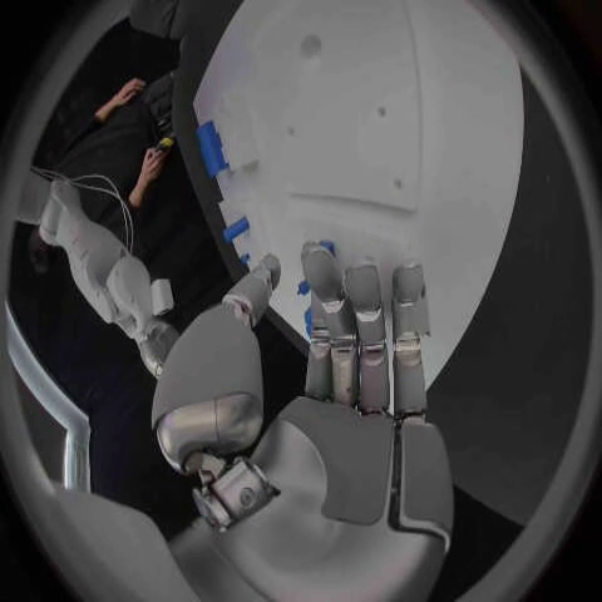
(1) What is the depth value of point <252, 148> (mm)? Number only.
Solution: 140
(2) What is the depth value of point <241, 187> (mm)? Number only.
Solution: 203
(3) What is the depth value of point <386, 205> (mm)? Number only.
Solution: 88
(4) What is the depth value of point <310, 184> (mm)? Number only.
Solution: 116
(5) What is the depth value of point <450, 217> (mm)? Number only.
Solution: 66
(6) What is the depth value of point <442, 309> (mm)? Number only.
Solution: 95
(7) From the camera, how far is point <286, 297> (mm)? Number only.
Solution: 295
